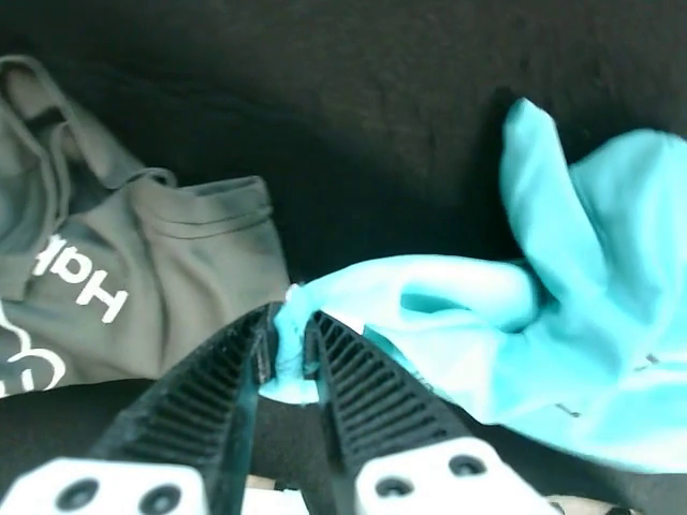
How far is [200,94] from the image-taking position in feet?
0.80

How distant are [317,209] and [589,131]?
141 mm

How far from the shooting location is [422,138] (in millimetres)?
245

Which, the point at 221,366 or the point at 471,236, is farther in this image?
the point at 471,236

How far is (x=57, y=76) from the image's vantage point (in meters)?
0.24

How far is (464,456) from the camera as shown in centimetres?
7.9

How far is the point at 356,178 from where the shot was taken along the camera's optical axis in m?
0.25

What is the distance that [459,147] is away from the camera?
0.802ft

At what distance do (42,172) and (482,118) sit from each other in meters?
0.22

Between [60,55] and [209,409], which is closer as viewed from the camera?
[209,409]

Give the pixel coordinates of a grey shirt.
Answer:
(108,279)

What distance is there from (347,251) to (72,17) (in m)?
0.18

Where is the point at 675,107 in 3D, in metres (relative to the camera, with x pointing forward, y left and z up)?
(0.239, -0.164, 0.074)

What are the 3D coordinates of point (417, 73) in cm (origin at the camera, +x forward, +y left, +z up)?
(24.1, -3.7, 9.1)

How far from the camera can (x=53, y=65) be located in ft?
0.80

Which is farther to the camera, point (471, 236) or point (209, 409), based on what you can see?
point (471, 236)

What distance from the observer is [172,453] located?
81 millimetres

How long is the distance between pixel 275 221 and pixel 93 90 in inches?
4.38
